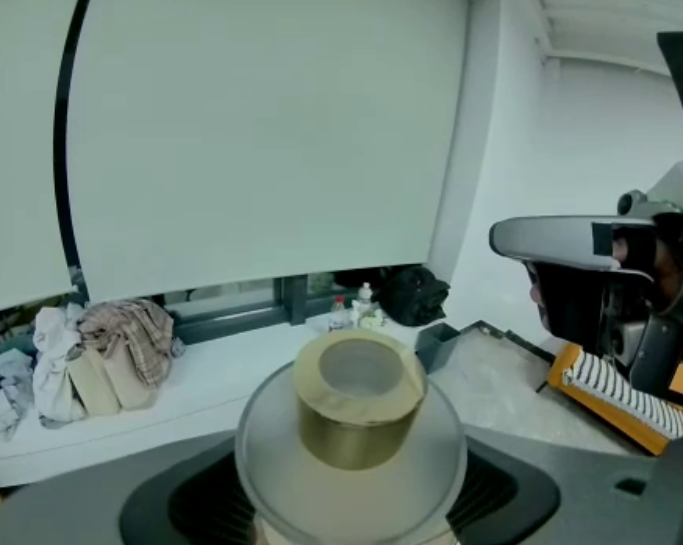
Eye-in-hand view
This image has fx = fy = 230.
The camera is separated from pixel [260, 228] by 87 cm.
Going straight from pixel [266, 327] to pixel [335, 322] covers 35 cm.
Pixel [460, 249] has a depth from the camera of 136 cm.
